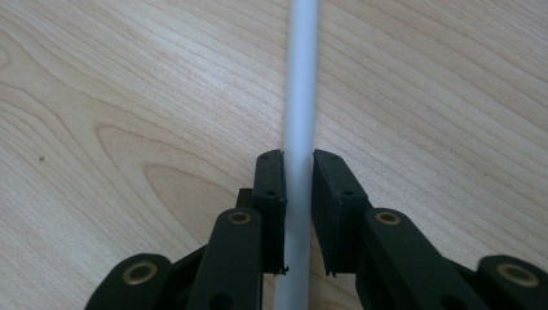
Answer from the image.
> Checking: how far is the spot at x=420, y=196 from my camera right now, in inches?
Around 4.4 in
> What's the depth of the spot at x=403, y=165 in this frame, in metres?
Around 0.114 m
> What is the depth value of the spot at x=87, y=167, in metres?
Around 0.118 m
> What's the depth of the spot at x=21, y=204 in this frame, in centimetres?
Around 11.6 cm
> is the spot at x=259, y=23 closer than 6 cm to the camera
No
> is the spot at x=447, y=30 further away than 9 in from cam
No
